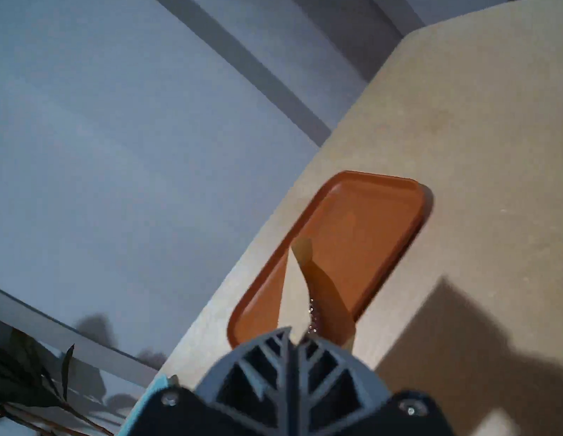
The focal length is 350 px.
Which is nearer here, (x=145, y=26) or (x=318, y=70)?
(x=145, y=26)

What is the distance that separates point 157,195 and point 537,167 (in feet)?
4.71

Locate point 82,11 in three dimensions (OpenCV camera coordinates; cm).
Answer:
(-68.9, -71.6, 109.1)

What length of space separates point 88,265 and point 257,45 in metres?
1.21

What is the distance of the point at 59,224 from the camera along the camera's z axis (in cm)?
135.2

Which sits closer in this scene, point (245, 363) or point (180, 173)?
point (245, 363)

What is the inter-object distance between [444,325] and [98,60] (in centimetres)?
134.9

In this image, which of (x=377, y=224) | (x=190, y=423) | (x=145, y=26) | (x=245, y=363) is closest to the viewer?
(x=190, y=423)

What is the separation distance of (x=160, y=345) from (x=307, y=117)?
1.31 meters

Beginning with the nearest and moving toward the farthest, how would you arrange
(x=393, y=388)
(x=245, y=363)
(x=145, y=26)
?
(x=245, y=363) → (x=393, y=388) → (x=145, y=26)

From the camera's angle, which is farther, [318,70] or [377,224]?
[318,70]

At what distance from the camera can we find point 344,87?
5.536ft

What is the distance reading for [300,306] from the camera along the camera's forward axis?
0.12 m

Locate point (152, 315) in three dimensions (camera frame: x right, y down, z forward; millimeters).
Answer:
(-605, 455, 1562)

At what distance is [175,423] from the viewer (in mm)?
66

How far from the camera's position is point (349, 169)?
1.398ft

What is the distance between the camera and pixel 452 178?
284 mm

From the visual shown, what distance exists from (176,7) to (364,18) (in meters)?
0.90

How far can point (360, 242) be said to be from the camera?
322mm

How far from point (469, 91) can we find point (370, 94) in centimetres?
19.2

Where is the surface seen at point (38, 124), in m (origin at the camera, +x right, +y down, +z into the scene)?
(-0.946, -0.369, 1.253)

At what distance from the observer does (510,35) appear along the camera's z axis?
329 mm

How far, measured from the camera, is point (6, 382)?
1.07m
